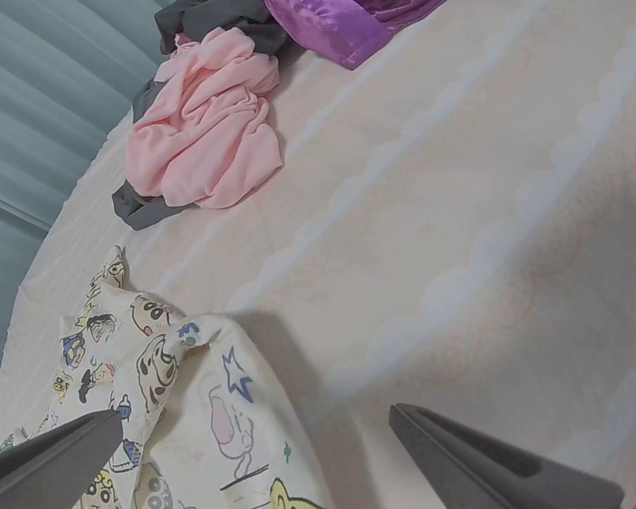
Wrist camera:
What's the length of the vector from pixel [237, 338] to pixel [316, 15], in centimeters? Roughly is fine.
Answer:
approx 25 cm
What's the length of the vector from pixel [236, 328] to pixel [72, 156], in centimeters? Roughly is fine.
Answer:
approx 151 cm
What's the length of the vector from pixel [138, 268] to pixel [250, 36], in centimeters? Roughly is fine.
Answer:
approx 26 cm
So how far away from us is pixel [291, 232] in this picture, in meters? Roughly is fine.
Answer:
It's roughly 0.18 m from the lens.
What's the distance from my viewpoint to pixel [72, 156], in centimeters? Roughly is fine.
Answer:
Maybe 103 cm.
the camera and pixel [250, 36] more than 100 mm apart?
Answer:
yes
